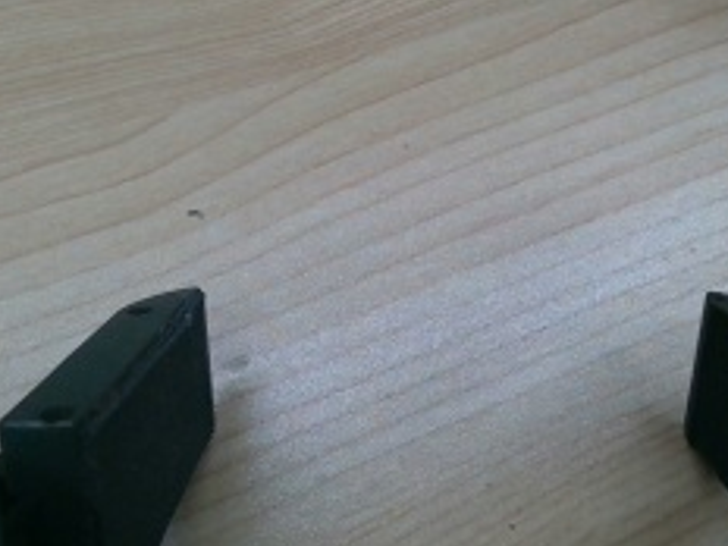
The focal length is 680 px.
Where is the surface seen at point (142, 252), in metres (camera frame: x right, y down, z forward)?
(-0.040, -0.004, 0.125)

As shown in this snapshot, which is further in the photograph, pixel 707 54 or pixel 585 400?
pixel 707 54

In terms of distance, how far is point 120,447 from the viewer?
65 millimetres

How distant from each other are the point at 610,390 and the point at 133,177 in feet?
0.313

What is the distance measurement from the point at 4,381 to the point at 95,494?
6.3 centimetres

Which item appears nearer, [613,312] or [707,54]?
[613,312]

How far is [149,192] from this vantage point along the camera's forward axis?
13.1 cm

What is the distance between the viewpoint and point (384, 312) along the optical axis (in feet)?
0.387

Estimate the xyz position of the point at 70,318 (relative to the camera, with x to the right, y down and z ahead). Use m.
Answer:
(-0.050, 0.008, 0.118)

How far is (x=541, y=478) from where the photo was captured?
104 millimetres

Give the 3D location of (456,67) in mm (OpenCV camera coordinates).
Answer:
(20, -44, 146)

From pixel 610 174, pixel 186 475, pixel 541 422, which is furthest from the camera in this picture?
pixel 610 174

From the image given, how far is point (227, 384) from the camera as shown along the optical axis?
112 millimetres

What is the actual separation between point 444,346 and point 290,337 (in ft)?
0.086

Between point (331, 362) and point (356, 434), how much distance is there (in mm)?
13

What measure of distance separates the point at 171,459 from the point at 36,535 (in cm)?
1.8

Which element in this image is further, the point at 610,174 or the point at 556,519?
the point at 610,174

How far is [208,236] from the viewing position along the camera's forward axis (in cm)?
12.6

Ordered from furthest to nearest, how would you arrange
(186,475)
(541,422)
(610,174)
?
(610,174) → (541,422) → (186,475)

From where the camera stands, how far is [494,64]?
14.7 cm

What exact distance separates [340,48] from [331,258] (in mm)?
53

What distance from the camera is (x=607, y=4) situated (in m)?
0.155

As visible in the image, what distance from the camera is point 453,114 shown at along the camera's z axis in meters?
0.140
